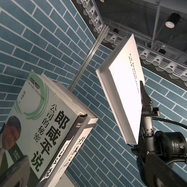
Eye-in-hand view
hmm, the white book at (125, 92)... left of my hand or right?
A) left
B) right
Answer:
B) right
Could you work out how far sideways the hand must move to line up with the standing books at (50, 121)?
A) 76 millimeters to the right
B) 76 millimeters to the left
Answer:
B) 76 millimeters to the left
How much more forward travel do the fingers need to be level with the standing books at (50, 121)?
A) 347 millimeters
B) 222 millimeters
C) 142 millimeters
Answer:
C) 142 millimeters
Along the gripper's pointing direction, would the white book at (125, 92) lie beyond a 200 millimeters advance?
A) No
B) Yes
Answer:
A) No
